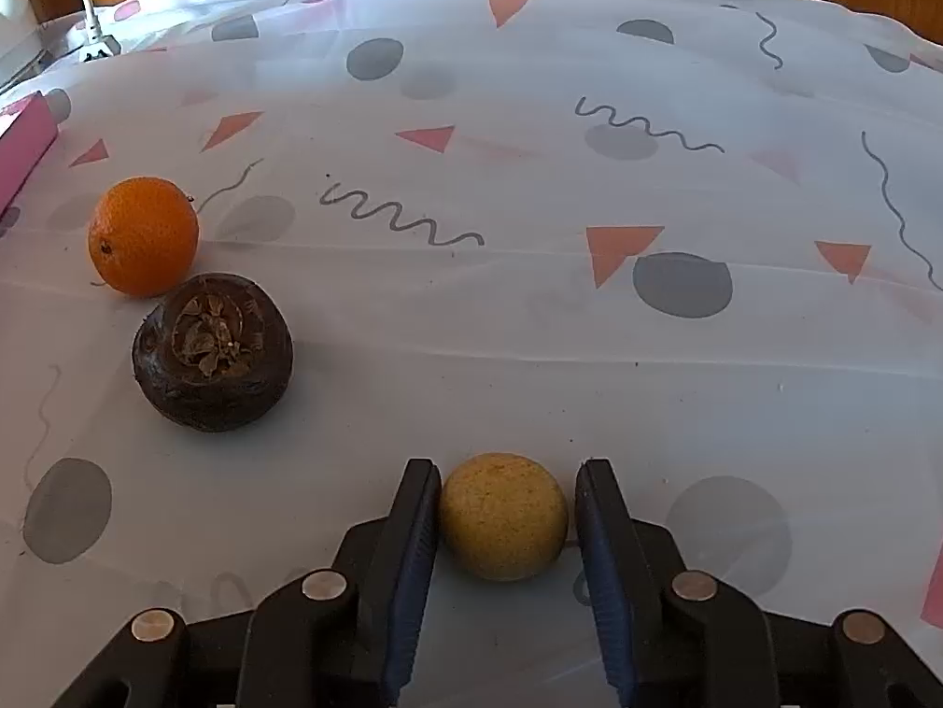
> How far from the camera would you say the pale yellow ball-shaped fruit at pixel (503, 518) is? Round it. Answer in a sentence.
It's 0.10 metres away.
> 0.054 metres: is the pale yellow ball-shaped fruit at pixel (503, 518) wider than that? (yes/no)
no
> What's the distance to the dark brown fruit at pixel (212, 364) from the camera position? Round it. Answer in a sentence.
It's roughly 0.12 metres from the lens.
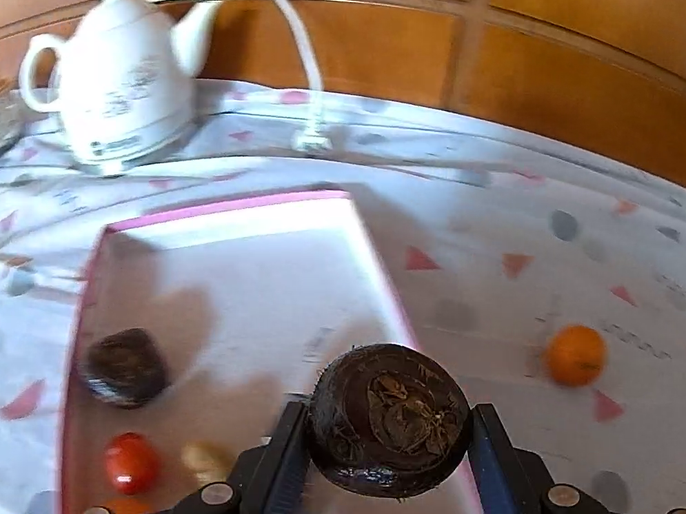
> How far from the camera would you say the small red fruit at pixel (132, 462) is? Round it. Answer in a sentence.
It's 0.16 metres away.
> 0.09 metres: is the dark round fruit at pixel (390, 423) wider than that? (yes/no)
no
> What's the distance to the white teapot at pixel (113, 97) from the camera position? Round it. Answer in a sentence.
It's roughly 0.29 metres from the lens.
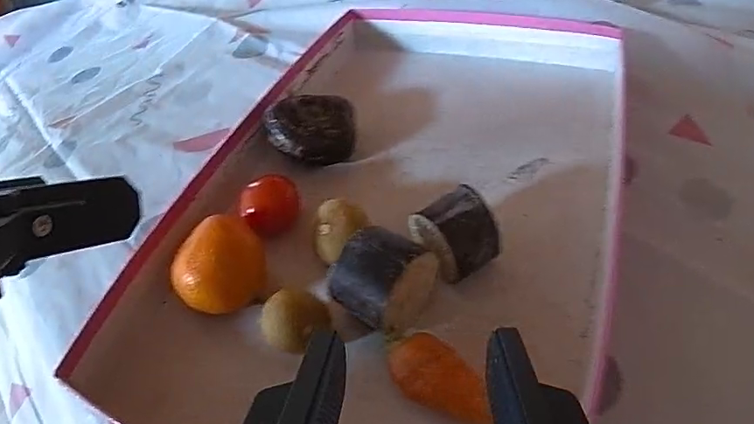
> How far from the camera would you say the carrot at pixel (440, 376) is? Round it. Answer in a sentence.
It's 0.17 metres away.
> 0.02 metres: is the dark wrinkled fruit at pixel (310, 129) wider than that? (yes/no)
yes
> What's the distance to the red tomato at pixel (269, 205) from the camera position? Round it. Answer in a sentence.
It's roughly 0.23 metres from the lens.
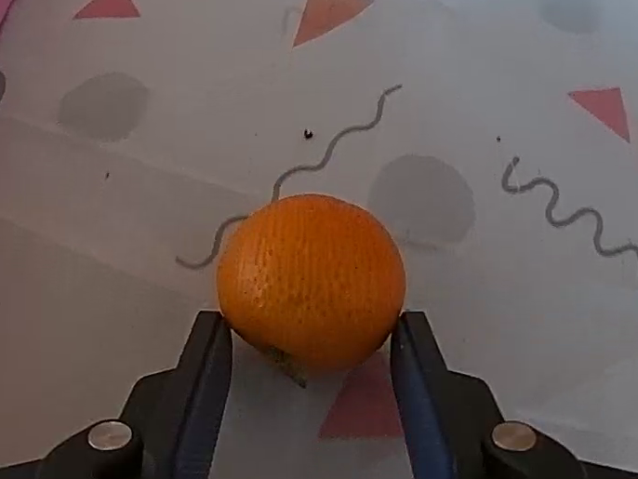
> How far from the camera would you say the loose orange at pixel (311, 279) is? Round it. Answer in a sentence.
It's 0.11 metres away.
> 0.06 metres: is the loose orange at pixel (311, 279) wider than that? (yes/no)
no
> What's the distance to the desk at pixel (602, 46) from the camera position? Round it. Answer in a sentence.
It's roughly 0.19 metres from the lens.
